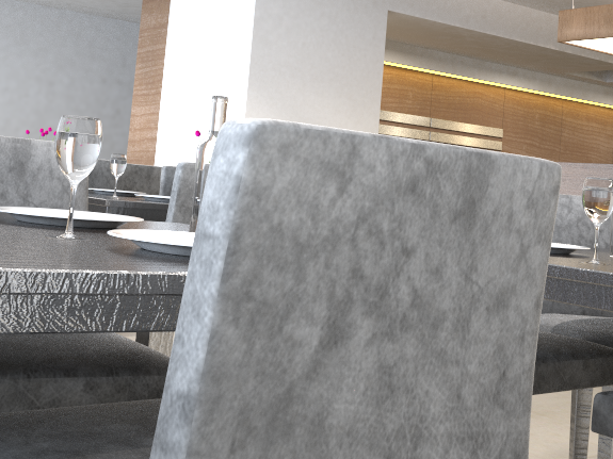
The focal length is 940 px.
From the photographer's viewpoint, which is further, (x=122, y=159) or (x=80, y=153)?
(x=122, y=159)

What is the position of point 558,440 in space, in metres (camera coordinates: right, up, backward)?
(0.79, -0.65, -3.11)

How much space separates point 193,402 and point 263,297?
0.08 m

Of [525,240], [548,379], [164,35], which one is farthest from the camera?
[164,35]

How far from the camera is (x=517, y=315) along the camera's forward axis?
2.84ft

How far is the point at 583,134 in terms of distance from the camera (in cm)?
1093

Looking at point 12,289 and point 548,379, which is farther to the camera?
point 548,379

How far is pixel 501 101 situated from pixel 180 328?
976 cm

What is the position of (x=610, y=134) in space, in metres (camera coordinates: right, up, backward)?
(3.59, 1.12, -11.22)

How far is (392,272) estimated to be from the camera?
74 centimetres

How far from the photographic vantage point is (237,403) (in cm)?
67

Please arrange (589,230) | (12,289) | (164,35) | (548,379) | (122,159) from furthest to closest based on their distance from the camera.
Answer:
(164,35)
(122,159)
(589,230)
(548,379)
(12,289)

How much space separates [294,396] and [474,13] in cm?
760

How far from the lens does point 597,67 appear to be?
9.43m

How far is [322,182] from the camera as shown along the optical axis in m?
0.68

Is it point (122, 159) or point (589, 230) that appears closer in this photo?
point (589, 230)

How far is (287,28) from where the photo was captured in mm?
6760

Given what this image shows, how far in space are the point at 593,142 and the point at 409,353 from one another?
10824 mm

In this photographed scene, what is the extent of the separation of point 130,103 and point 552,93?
482 centimetres

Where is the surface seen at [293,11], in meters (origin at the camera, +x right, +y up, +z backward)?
(-0.09, 1.60, -6.78)

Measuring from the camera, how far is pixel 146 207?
2.78 metres

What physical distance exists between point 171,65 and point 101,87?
3.49 m

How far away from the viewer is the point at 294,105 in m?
6.86
